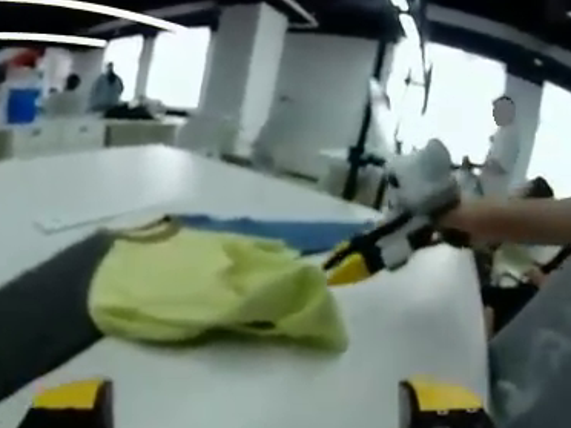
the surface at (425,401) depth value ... 9.0 cm.
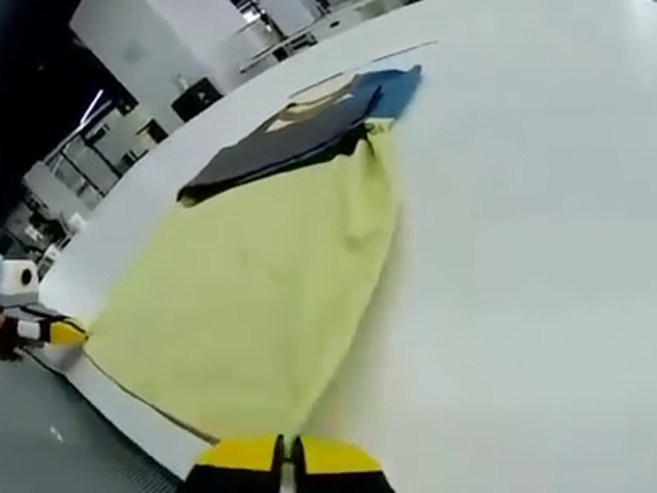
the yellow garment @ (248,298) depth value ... 21.1 cm.
